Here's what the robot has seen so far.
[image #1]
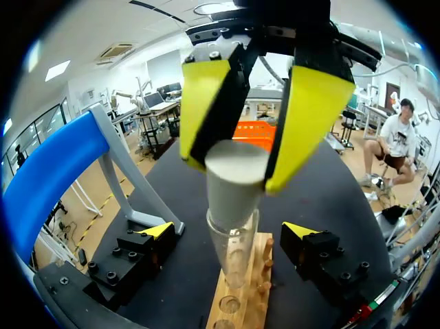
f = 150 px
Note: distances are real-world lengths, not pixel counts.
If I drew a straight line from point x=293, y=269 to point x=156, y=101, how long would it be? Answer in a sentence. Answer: The real-world distance between point x=293, y=269 and point x=156, y=101 is approximately 241.3 cm.
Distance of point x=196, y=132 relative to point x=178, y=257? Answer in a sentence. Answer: The distance from point x=178, y=257 to point x=196, y=132 is 25.2 cm.
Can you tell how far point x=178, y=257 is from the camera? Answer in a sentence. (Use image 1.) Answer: The camera's distance to point x=178, y=257 comes out to 22.7 cm.
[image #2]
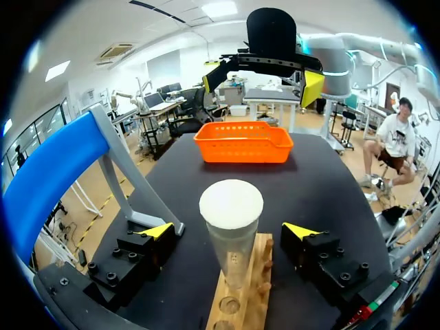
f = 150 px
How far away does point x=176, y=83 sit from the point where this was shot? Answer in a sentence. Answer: Measured from the camera, point x=176, y=83 is 452.5 cm away.
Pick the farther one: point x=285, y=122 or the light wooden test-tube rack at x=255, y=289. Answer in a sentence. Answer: Ranking point x=285, y=122 and the light wooden test-tube rack at x=255, y=289 by depth, the farther comes out as point x=285, y=122.
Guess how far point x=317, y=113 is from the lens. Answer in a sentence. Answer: The range from the camera to point x=317, y=113 is 356.7 cm.
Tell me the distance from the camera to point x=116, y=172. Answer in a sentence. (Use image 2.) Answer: Looking through the camera, point x=116, y=172 is about 198.0 cm away.
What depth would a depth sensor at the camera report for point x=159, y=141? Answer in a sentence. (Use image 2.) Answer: The depth at point x=159, y=141 is 230.7 cm.
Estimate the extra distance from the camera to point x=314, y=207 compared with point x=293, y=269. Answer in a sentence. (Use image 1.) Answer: The distance from the camera to point x=314, y=207 exceeds that to point x=293, y=269 by 9.8 cm.
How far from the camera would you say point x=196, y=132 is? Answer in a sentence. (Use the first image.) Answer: Relative to the camera, point x=196, y=132 sits at a depth of 6.6 cm.
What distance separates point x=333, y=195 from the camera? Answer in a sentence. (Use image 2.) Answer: Point x=333, y=195 sits 30.2 cm from the camera.
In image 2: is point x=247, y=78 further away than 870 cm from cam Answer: No
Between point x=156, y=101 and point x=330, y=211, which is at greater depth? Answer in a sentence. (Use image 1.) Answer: Of point x=156, y=101 and point x=330, y=211, the camera is farther from point x=156, y=101.
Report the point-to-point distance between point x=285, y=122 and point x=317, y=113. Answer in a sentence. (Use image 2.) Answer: The real-world distance between point x=285, y=122 and point x=317, y=113 is approximately 168.4 cm.
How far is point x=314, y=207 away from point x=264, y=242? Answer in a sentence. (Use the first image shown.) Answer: Point x=314, y=207 and point x=264, y=242 sit about 15.4 cm from each other.
